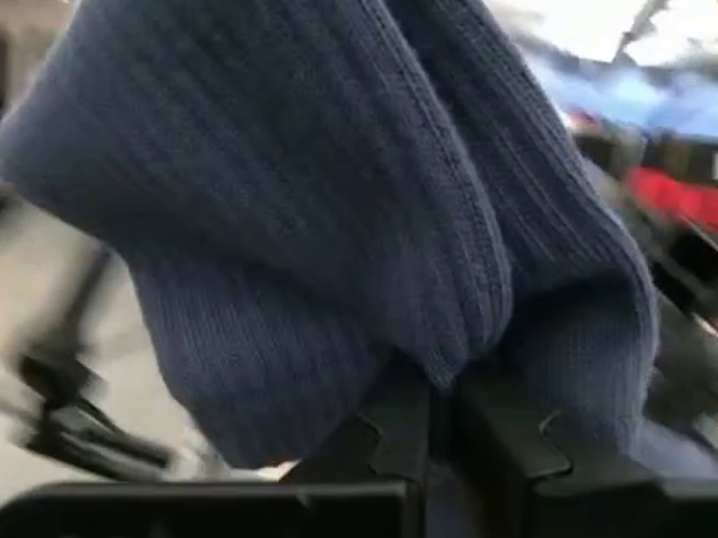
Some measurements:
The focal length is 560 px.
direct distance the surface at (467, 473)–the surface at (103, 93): 3.3in
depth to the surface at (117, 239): 4.1in
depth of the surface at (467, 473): 3.1in
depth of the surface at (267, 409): 4.2in
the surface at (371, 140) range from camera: 3.5in
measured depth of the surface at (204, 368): 4.2in
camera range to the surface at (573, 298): 3.8in
